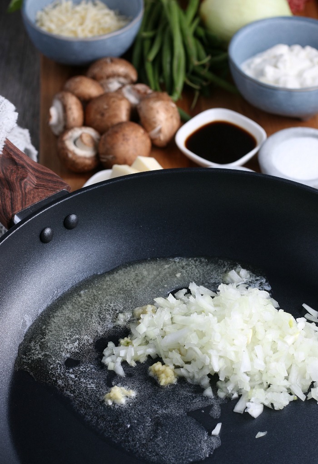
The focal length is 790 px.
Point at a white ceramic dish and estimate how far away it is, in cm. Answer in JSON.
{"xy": [219, 117], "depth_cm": 71.8}
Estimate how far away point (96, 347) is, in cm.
54.8
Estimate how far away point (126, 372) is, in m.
0.537
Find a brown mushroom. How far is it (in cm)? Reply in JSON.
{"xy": [159, 117], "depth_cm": 68.5}
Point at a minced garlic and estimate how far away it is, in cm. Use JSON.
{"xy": [118, 395], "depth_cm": 52.3}
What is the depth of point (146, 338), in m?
0.545
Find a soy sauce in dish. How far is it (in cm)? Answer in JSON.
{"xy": [220, 142], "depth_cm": 70.3}
